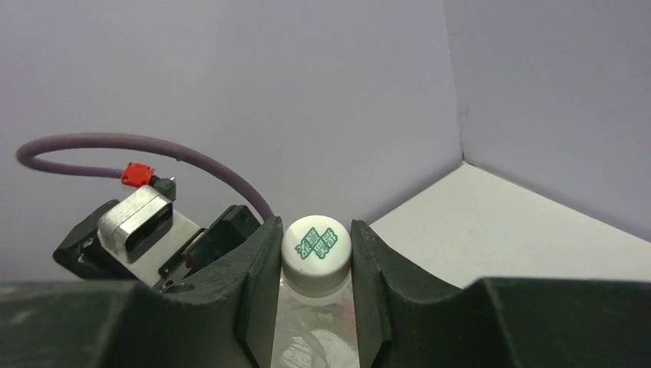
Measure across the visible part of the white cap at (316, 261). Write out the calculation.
Physical size ≈ 3.3 cm
Endpoints: (316, 215), (316, 297)
Apparent size = 297 - 215 = 82 px
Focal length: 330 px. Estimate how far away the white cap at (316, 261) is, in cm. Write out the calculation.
Depth = focal length × physical size / apparent size = 330 × 3.3 / 82 = 13.3 cm
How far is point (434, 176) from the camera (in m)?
0.922
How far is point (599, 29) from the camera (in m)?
0.507
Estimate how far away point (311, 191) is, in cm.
75.8
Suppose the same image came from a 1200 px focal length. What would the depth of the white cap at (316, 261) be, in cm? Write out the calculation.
Depth = focal length × physical size / apparent size = 1200 × 3.3 / 82 = 48.3 cm
